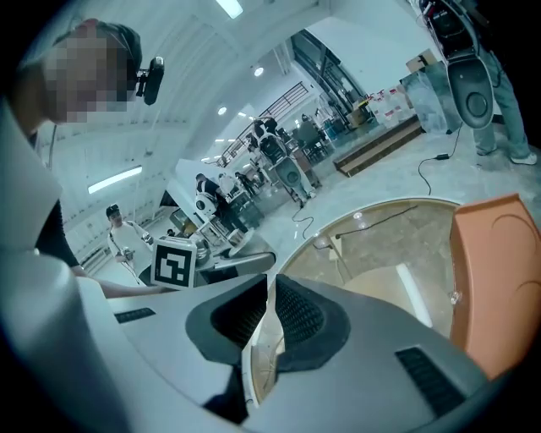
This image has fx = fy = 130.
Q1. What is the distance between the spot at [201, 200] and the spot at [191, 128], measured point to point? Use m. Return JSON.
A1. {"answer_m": 1.91}

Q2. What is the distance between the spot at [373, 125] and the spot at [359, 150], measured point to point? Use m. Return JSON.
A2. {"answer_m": 1.11}

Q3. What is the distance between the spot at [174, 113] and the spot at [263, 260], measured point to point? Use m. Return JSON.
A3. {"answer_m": 3.32}

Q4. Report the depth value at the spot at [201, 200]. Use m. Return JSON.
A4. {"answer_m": 2.13}

